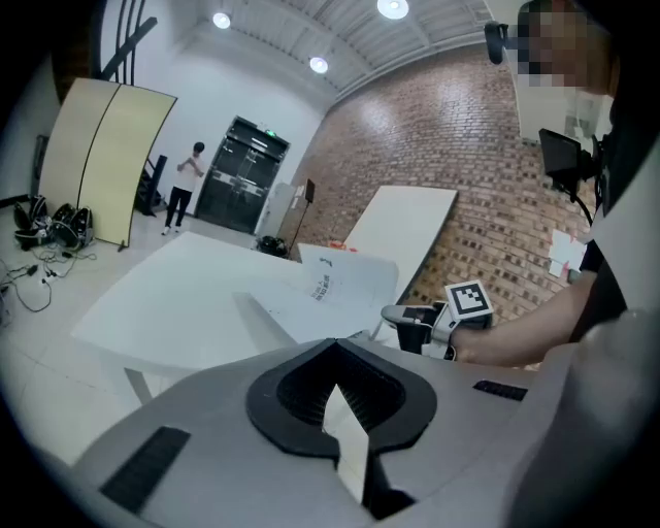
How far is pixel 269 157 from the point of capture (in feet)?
13.65

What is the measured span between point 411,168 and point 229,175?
15.671 feet

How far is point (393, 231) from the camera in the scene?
4.444ft

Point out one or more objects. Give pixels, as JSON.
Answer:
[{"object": "book", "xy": [330, 290]}, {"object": "person", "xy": [187, 187]}]

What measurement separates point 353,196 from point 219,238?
306.9cm

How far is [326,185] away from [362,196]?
1174 mm

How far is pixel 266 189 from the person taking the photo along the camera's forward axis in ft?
14.81

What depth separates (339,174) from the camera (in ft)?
8.51

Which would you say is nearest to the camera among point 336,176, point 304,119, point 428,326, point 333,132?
point 428,326

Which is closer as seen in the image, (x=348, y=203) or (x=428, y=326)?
(x=428, y=326)

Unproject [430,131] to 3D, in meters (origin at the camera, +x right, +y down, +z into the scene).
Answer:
(1.173, -1.564, 1.355)

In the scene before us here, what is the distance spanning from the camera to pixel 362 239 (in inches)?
61.93

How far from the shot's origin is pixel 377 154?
196.8 centimetres

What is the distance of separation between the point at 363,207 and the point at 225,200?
14.066ft

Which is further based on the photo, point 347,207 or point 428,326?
point 347,207

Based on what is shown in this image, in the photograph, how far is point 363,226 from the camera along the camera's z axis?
1642 mm

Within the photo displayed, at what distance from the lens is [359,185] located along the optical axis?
2.12 meters

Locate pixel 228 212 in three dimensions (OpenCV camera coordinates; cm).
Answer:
(-318.7, -149.0, 413.5)
